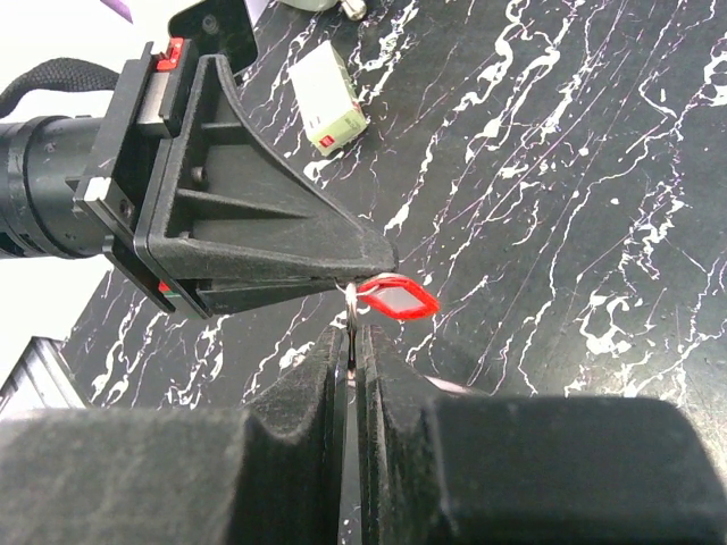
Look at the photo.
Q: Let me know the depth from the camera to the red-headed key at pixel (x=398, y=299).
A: roughly 17.1 centimeters
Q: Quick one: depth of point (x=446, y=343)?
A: roughly 33.9 centimeters
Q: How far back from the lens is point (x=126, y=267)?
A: roughly 15.4 centimeters
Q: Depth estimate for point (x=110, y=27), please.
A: roughly 52.8 centimeters
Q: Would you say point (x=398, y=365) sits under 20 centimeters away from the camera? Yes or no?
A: yes
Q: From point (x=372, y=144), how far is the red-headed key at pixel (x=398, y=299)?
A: roughly 30.7 centimeters
